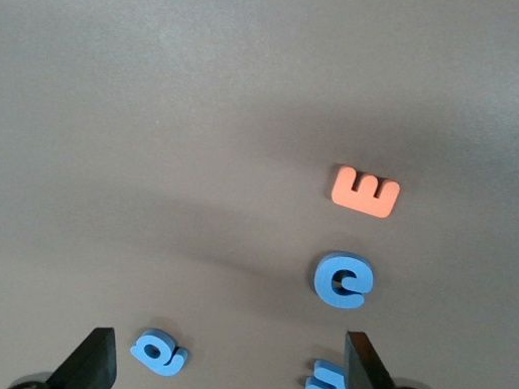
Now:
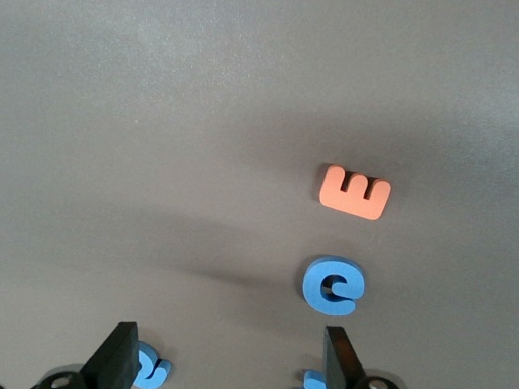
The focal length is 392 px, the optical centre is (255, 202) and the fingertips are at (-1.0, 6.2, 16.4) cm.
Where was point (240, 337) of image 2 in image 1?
[253, 326]
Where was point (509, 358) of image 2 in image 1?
[511, 351]
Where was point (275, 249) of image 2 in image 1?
[288, 244]
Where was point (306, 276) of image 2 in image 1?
[318, 270]
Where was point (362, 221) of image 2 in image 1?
[372, 219]
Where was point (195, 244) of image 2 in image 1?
[208, 236]
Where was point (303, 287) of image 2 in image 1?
[315, 280]
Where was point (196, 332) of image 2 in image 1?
[211, 321]
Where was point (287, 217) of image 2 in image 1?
[300, 214]
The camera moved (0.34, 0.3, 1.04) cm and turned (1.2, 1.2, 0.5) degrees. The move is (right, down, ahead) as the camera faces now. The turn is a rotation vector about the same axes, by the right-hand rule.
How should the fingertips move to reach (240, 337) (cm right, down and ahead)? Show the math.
In image 1: (253, 326)
Lens distortion: small
With the camera's turn undone = (253, 326) rotated by (-1.2, -1.2, -0.5) degrees = (246, 335)
Parallax in x = 246 − 240 = 6 px, too small to triangulate
Estimated depth ≈ 23.0 cm
Right of the camera = (x − centre x) × depth / focal length = (240 − 255) × 23.0 / 392 = -0.9 cm
Down from the camera = (y − centre y) × depth / focal length = (337 − 202) × 23.0 / 392 = 7.9 cm
From the fingertips = (right, down, depth) − fingertips = (-0.9, 7.9, 23.0) − (-1.0, 6.2, 16.4) = (0.1, 1.7, 6.6) cm
Is that point where the fingertips would close? no
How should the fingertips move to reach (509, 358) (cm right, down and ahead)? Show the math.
In image 1: (511, 351)
Lens distortion: small
With the camera's turn undone = (511, 351) rotated by (-1.2, -1.2, -0.5) degrees = (503, 356)
Parallax in x = 503 − 509 = -6 px, too small to triangulate
Estimated depth ≈ 21.5 cm
Right of the camera ≈ 14.1 cm
Down from the camera ≈ 8.6 cm
From the fingertips = (right, down, depth) − fingertips = (14.1, 8.6, 21.5) − (-1.0, 6.2, 16.4) = (15.1, 2.4, 5.1) cm
Is that point where the fingertips would close? no
